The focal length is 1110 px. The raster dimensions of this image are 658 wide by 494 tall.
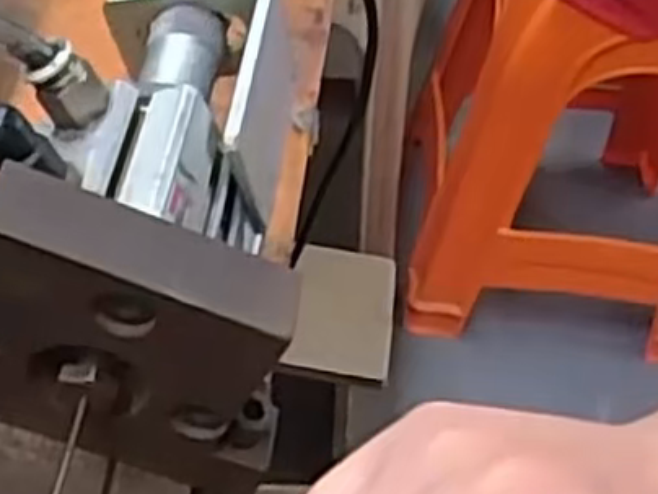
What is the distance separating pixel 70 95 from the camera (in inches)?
10.51

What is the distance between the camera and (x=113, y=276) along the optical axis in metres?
0.228

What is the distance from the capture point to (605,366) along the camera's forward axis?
1.299 m

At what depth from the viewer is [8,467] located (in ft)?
0.882

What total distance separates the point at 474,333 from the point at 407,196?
0.266m

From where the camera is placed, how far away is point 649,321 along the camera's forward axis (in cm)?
131.8

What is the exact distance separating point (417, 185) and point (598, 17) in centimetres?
52.6

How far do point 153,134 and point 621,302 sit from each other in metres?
1.118

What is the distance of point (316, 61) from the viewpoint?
445mm

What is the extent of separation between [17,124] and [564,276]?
1.033m

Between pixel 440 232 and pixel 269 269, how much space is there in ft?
3.114

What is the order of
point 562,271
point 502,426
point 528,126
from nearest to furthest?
point 502,426, point 528,126, point 562,271

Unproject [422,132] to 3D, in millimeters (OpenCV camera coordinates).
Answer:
(124, -152, 1477)

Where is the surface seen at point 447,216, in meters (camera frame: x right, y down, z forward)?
(0.123, -0.033, 1.173)

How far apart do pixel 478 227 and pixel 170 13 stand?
0.854 metres

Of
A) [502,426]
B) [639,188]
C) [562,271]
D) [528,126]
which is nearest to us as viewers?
[502,426]

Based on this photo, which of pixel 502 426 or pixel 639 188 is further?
pixel 639 188

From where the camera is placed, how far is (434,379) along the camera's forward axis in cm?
124.3

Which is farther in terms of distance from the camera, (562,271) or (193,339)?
(562,271)

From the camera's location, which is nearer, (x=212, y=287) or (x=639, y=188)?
(x=212, y=287)

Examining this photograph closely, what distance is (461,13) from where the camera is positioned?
1321 mm

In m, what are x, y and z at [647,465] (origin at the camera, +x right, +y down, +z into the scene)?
(0.062, 0.042, 0.224)

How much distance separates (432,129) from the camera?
57.86 inches
